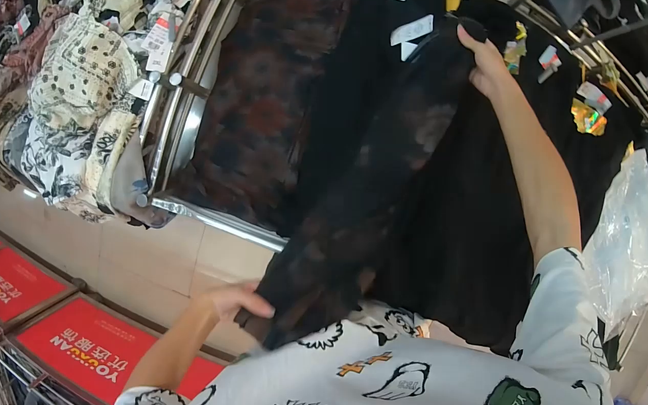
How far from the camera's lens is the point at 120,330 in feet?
3.920

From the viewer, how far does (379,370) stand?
0.325 m

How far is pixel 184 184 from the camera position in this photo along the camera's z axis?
2.090 ft

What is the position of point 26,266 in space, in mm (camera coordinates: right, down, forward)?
(-1812, 346, 1236)

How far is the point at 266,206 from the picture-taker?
24.63 inches

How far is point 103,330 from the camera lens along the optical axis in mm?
1131

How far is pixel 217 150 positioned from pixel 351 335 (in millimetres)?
454

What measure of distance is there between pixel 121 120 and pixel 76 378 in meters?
1.026

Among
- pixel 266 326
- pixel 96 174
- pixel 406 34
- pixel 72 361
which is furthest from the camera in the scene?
pixel 72 361

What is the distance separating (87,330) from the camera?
107.4cm

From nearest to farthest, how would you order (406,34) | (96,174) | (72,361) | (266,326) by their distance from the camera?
(266,326) < (96,174) < (406,34) < (72,361)

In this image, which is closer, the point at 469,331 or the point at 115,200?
the point at 115,200

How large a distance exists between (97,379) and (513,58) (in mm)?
1646

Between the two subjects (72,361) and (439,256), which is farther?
(72,361)

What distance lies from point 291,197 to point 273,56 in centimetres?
30.1

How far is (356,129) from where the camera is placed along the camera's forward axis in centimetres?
59.4

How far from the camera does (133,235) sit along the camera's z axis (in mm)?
1421

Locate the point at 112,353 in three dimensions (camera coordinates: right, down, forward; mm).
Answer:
(-933, 660, 1042)

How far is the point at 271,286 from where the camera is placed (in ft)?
1.378

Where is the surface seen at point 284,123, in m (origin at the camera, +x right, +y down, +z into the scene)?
(-0.079, -0.163, 0.630)

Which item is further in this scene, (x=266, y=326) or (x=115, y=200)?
(x=115, y=200)

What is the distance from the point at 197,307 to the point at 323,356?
0.634ft

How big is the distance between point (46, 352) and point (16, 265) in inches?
34.89
